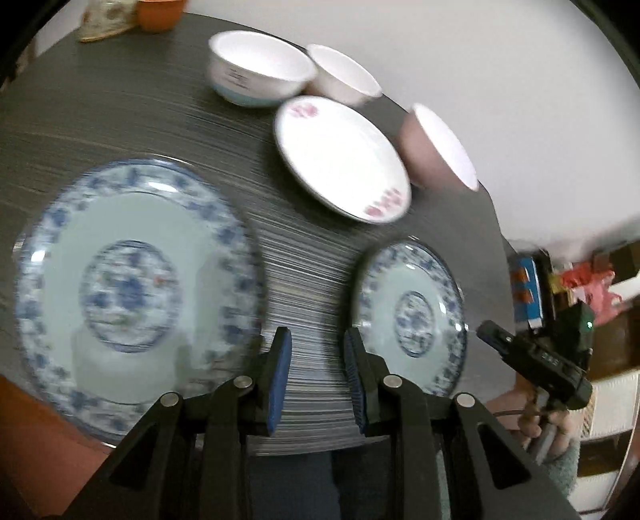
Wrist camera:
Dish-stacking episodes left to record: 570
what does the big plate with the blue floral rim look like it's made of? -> It looks like glazed ceramic or porcelain.
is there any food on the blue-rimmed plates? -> No, they're empty.
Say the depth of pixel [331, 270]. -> The depth is 207 mm.
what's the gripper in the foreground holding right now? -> Nothing, the jaws are open.
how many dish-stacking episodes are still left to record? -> 570 episodes
